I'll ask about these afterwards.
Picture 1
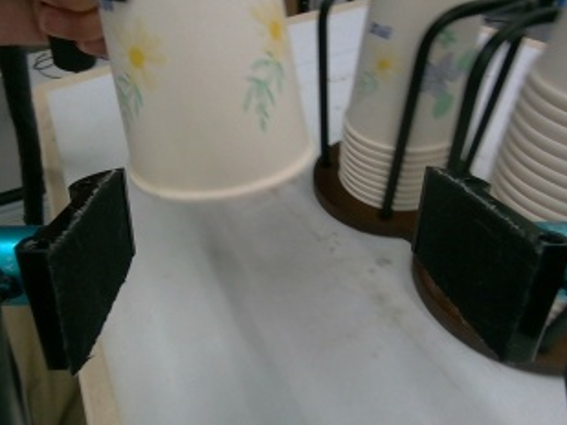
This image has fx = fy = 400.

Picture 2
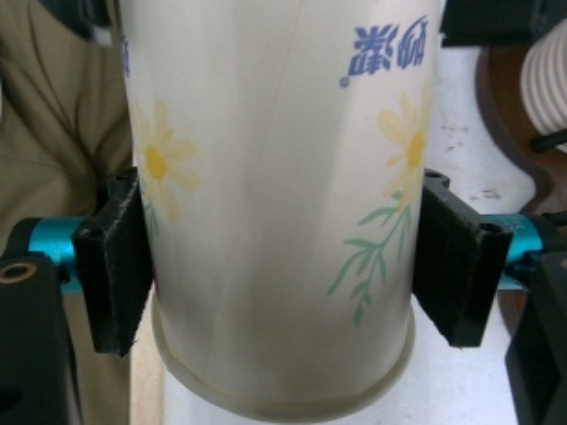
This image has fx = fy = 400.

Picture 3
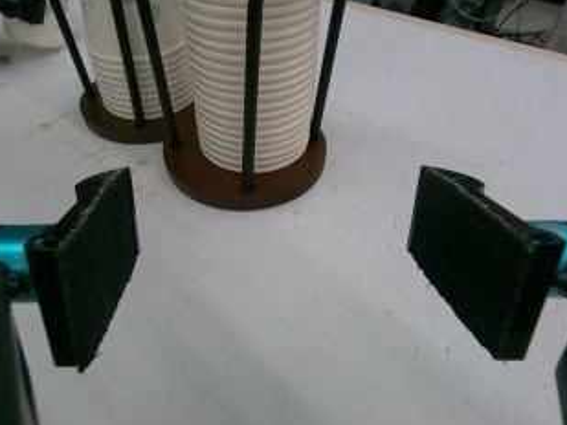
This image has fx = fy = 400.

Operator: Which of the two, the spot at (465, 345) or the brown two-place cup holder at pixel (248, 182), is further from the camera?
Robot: The brown two-place cup holder at pixel (248, 182), it's more distant.
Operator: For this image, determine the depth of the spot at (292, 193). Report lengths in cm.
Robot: Close to 23.9 centimeters.
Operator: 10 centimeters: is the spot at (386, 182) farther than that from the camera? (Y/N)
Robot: Y
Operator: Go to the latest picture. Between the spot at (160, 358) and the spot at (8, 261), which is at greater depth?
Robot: The spot at (160, 358) is farther.
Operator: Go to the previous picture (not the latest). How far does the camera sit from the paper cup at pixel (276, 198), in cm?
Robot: 7.0 centimeters, roughly.
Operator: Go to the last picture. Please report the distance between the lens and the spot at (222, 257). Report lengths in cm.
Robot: The camera is 21.0 centimeters from the spot at (222, 257).
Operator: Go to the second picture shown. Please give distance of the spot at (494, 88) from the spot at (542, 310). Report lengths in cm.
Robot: Close to 17.4 centimeters.
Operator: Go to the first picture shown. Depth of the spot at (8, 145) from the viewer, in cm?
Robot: Roughly 158.2 centimeters.
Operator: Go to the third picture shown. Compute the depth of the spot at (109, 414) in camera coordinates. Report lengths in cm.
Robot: It's 15.1 centimeters away.
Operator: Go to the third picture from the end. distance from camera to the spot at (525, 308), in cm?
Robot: 7.7 centimeters from the camera.
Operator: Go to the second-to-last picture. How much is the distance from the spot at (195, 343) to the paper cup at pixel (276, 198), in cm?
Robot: About 4.0 centimeters apart.
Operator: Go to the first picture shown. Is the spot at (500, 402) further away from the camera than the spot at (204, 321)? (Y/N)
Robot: N
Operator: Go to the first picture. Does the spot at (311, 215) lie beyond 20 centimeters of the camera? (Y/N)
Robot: Y
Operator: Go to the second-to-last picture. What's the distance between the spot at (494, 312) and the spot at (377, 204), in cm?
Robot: Around 16.1 centimeters, point to point.
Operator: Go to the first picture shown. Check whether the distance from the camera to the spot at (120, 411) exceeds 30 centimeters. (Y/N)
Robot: N
